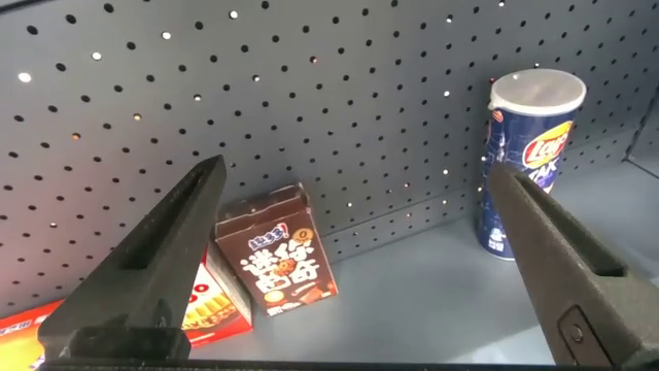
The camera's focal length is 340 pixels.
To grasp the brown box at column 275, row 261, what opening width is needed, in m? 0.092 metres
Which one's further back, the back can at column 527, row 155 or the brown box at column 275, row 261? the brown box
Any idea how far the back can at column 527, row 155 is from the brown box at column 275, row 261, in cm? 25.7 centimetres
